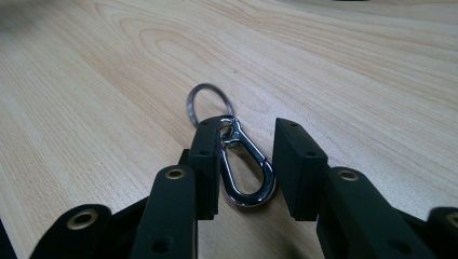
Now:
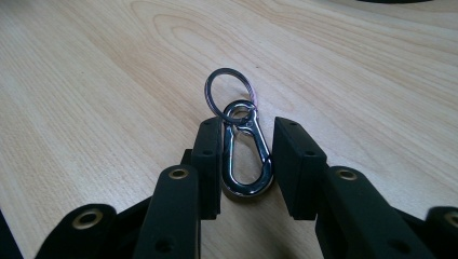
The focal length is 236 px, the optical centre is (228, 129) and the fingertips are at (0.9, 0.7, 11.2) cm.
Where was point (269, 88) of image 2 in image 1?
[246, 91]
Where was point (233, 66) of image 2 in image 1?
[213, 73]
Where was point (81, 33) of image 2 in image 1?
[75, 53]
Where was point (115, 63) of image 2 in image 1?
[104, 77]
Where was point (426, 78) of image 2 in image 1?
[398, 70]
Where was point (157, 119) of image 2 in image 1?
[141, 127]
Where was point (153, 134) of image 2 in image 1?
[137, 141]
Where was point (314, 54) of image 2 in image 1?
[289, 55]
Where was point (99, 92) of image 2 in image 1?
[90, 105]
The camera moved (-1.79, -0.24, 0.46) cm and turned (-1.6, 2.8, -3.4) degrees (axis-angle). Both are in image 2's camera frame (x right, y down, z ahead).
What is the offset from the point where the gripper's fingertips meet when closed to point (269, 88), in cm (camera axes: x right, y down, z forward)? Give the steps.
Same point in image 1: (246, 91)
Lens distortion: small
Without the rotation = (246, 91) rotated by (1.6, -2.8, 3.4) degrees = (237, 85)
Disparity in x = 237 - 269 = -32 px
Pixels from centre = 237 - 228 = 9 px
Depth = (focal length · move right - pixels from centre · move ahead) / disparity = (236 · (-1.79) - 9 · 0.46) / (-32) = (-422.44 - 4.14) / (-32) = -426.58 / (-32) = 13.3 cm
Right of the camera = (x - centre x) · depth / focal length = (269 - 228) · 13.3 / 236 = 2.3 cm
Down from the camera = (y - centre y) · depth / focal length = (88 - 129) · 13.3 / 236 = -2.3 cm
Offset = (right, down, depth) - fingertips = (2.3, -2.3, 13.3) - (0.9, 0.7, 11.2) = (1.4, -3.0, 2.1) cm
If I closed now, would that point be between the fingertips? no
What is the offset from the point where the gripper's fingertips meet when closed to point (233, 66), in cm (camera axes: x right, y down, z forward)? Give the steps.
Same point in image 1: (213, 73)
Lens distortion: small
Without the rotation = (213, 73) rotated by (1.6, -2.8, 3.4) degrees = (205, 65)
Disparity in x = 205 - 233 = -28 px
Pixels from centre = 205 - 228 = -23 px
Depth = (focal length · move right - pixels from centre · move ahead) / disparity = (236 · (-1.79) - (-23) · 0.46) / (-28) = (-422.44 - (-10.58)) / (-28) = -411.86 / (-28) = 14.7 cm
Right of the camera = (x - centre x) · depth / focal length = (233 - 228) · 14.7 / 236 = 0.3 cm
Down from the camera = (y - centre y) · depth / focal length = (66 - 129) · 14.7 / 236 = -3.9 cm
Offset = (right, down, depth) - fingertips = (0.3, -3.9, 14.7) - (0.9, 0.7, 11.2) = (-0.6, -4.6, 3.5) cm
If I closed now, would that point be between the fingertips? no
